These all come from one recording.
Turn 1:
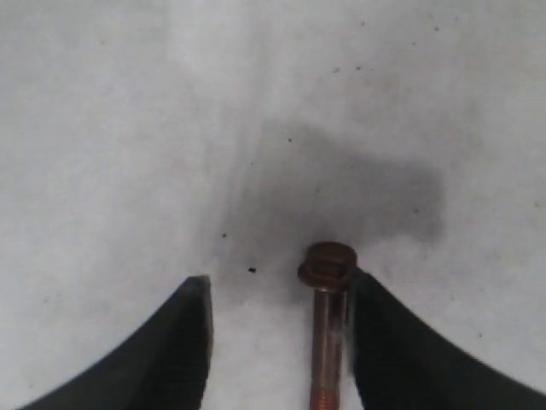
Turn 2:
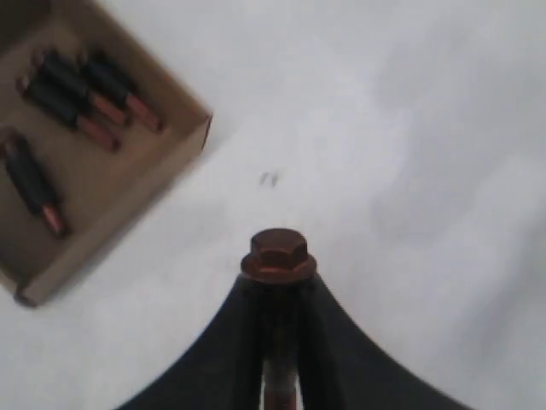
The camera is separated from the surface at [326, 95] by 37 cm.
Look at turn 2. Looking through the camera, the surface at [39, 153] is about 29 cm away.
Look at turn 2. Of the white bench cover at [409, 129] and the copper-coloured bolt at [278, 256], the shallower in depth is the copper-coloured bolt.
